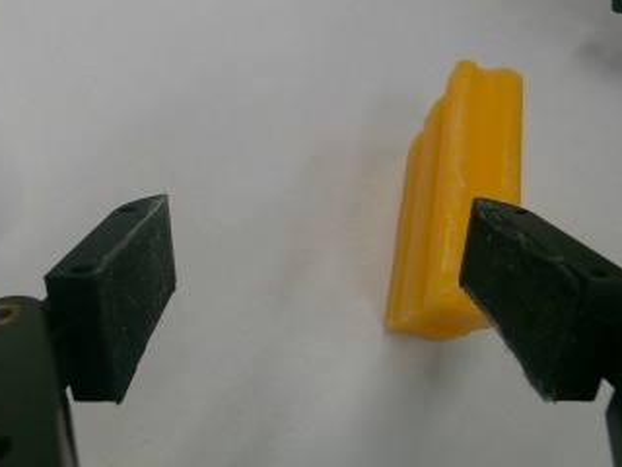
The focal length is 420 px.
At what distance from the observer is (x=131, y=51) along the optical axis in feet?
0.835

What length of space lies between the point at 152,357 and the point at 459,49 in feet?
0.839

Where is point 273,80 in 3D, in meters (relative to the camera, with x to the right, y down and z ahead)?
(-0.023, -0.092, 0.253)

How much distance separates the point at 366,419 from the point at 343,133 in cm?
15.1

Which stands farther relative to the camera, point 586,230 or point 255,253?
point 586,230

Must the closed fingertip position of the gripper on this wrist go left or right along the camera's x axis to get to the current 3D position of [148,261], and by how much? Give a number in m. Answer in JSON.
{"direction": "left", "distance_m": 0.036}

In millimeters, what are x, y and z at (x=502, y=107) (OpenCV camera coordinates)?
(78, -51, 174)

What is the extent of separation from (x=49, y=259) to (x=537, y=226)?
0.211m

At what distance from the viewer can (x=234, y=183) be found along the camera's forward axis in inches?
8.94

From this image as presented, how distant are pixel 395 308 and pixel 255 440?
0.085 metres

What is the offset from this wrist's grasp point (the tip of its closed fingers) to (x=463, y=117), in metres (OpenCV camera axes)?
(0.061, -0.042, 0.063)

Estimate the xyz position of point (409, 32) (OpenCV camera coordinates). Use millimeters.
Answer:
(63, -130, 275)

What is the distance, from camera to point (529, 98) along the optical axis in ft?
0.865

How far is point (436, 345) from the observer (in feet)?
0.669

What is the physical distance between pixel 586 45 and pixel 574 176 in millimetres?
103

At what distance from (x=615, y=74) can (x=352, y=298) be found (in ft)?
0.752

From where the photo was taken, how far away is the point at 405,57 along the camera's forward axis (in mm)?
267

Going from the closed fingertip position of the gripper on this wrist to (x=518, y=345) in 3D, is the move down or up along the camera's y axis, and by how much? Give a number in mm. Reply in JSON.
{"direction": "down", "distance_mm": 28}

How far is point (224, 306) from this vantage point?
0.202 meters

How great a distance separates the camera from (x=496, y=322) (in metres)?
0.095

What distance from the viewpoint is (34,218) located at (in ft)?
0.691

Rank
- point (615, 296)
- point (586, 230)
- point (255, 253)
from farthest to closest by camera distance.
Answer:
1. point (586, 230)
2. point (255, 253)
3. point (615, 296)

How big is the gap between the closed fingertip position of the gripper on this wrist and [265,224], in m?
0.115

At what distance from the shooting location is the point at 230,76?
25.2cm

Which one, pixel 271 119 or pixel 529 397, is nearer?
pixel 529 397

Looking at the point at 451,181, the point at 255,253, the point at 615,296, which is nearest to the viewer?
the point at 615,296
